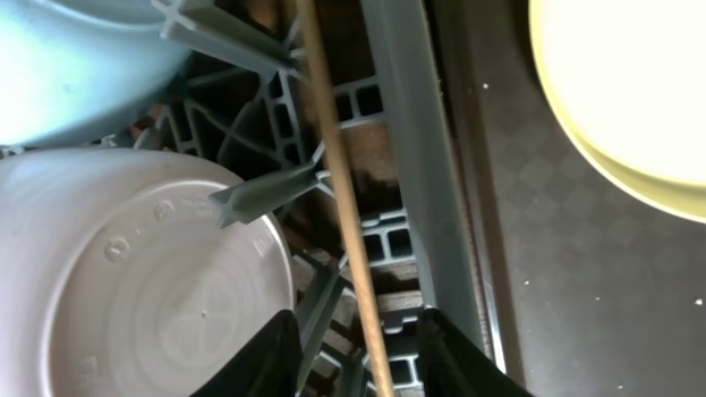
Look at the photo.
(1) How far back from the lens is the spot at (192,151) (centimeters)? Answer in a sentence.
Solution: Along the camera's viewing axis, the spot at (192,151) is 18.3cm out.
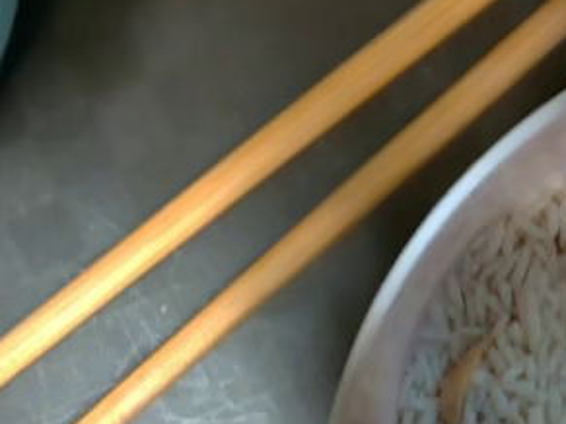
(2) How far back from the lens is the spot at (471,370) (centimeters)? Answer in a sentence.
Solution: Along the camera's viewing axis, the spot at (471,370) is 10.5cm out.
